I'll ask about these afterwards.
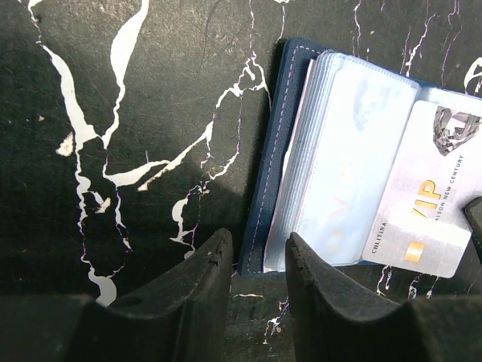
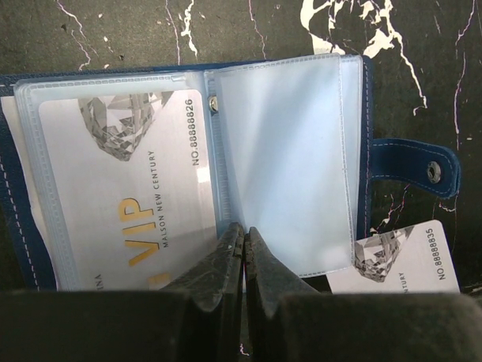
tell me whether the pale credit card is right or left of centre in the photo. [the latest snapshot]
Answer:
left
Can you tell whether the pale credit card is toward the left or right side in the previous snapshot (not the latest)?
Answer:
right
